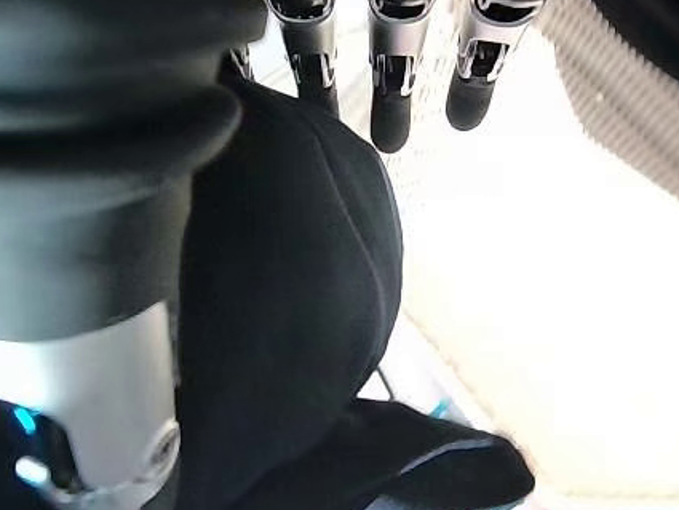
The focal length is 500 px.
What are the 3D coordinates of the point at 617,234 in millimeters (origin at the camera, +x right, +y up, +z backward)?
(191, 14, -353)

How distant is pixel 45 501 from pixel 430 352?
458 mm

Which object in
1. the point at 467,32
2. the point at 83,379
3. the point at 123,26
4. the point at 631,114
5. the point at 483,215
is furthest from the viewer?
the point at 483,215

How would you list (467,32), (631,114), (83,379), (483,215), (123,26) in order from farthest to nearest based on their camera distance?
(483,215) → (631,114) → (467,32) → (83,379) → (123,26)

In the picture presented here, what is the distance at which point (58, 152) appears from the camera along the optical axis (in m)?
0.05

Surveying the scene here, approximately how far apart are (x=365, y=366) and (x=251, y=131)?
0.235ft

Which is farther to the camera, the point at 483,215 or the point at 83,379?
the point at 483,215

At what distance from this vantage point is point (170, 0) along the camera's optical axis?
0.163 ft

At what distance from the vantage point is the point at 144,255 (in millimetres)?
64

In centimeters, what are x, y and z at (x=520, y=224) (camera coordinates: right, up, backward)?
(14.5, 2.4, -41.1)

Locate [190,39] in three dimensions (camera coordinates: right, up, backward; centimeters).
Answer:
(-1.6, 2.3, -5.3)

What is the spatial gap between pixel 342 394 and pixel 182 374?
48 mm

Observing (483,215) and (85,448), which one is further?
(483,215)

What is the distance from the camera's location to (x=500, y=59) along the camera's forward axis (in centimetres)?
15.1

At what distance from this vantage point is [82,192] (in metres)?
0.05

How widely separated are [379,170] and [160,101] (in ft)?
0.36

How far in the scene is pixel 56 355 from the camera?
6.7 cm

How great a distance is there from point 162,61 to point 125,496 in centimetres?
7.2

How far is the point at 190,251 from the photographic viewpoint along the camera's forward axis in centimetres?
10.9

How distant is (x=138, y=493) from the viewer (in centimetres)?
8.6

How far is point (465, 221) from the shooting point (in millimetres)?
453

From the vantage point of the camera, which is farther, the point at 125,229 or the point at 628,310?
the point at 628,310
